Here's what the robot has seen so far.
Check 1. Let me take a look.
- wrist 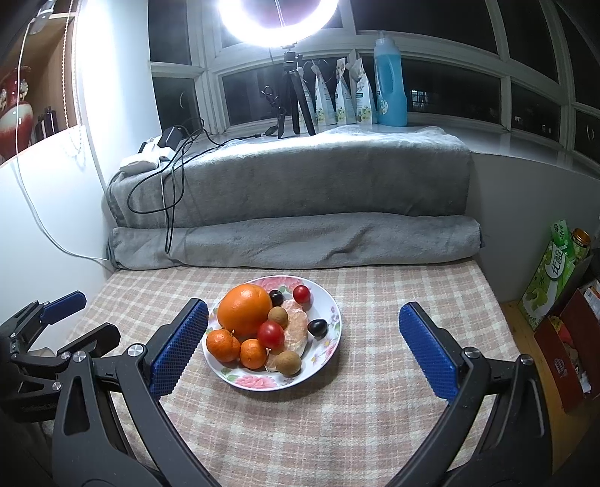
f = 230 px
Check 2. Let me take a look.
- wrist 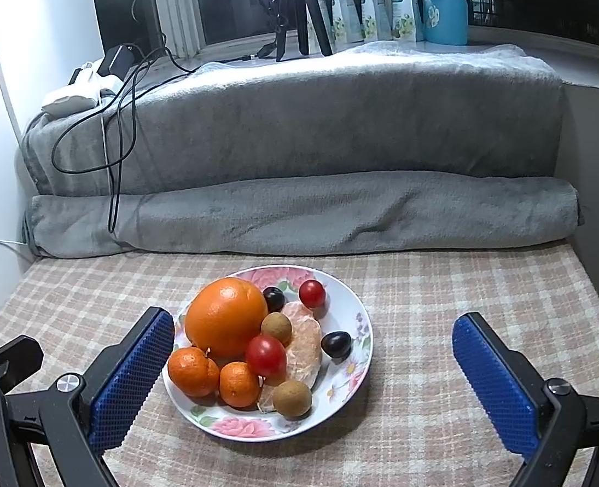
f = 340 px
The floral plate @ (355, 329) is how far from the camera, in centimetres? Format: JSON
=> {"estimate_cm": 27.1}
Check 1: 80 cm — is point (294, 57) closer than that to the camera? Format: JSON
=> {"estimate": true}
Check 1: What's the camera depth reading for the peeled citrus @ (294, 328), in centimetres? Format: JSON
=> {"estimate_cm": 26.1}
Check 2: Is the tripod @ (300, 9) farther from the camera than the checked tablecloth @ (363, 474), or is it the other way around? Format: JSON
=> {"estimate": "tripod"}
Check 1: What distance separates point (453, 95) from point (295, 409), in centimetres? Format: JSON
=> {"estimate_cm": 132.8}
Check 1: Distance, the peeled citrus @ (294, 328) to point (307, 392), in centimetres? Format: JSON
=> {"estimate_cm": 8.0}
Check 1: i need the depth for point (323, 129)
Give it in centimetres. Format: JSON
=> {"estimate_cm": 61.4}
